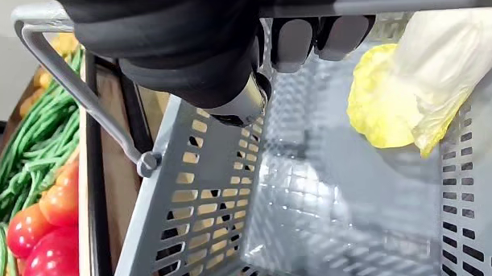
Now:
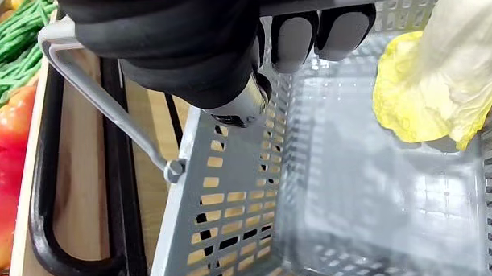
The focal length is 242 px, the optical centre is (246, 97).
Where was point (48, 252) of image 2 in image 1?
out of view
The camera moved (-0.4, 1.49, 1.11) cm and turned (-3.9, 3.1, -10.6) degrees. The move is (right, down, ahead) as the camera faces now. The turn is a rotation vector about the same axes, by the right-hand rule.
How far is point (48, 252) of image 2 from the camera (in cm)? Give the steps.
Same point in image 1: out of view, so can't triangulate
Depth by eye ≈ 20.3 cm
